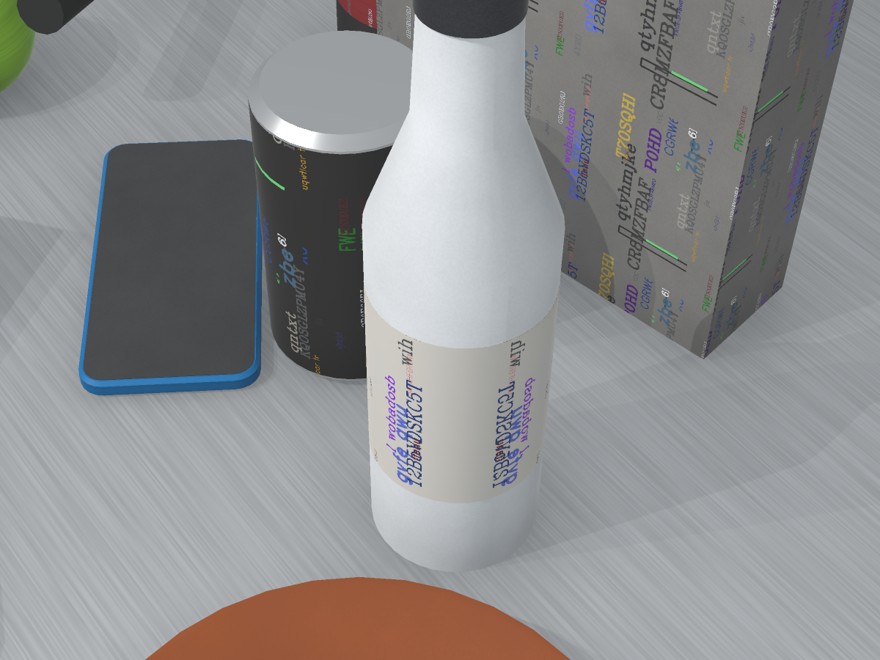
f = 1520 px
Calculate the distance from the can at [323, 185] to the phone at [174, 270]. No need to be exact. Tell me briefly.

Best guess: 13 cm.

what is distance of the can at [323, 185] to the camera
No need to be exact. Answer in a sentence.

I'd estimate 51 cm.

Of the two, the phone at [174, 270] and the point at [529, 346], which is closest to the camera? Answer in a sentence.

The point at [529, 346] is nearer.

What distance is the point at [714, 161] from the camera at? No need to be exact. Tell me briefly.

53 cm, roughly.

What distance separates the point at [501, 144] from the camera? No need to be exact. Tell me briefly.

41 cm or so.

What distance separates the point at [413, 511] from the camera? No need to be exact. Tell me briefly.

Maybe 51 cm.

